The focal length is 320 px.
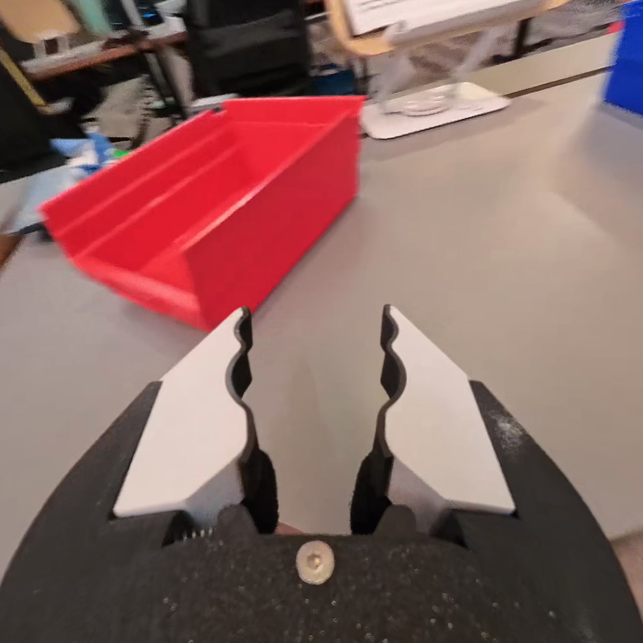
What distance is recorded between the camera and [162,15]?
1.890 metres

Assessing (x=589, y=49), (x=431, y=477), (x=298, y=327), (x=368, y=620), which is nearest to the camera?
(x=368, y=620)

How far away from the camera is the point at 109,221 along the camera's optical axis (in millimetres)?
358

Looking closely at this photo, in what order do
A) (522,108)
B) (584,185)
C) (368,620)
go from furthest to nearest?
(522,108) > (584,185) > (368,620)

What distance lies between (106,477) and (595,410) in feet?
0.858

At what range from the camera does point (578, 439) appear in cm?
19.1

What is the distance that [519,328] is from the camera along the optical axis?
251 mm

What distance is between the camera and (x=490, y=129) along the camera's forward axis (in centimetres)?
49.3

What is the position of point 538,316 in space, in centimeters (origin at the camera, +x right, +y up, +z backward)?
(17.5, 0.3, -25.6)

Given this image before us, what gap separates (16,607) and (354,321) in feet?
0.840

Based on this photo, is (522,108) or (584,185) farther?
(522,108)

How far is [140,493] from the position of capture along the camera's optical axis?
0.061 metres

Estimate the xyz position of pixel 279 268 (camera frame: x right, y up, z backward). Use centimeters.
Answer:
(-4.3, 5.2, -32.5)

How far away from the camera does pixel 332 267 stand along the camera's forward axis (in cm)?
34.2

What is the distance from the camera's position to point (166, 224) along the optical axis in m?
0.411

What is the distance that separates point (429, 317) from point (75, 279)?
43.6cm

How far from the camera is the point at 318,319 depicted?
295 mm

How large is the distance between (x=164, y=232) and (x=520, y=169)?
0.453 meters

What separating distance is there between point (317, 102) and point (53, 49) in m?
2.670

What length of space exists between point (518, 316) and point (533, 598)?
10.08 inches

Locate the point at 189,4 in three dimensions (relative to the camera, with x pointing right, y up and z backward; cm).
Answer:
(-56.1, 134.1, -144.3)

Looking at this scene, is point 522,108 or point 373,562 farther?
point 522,108
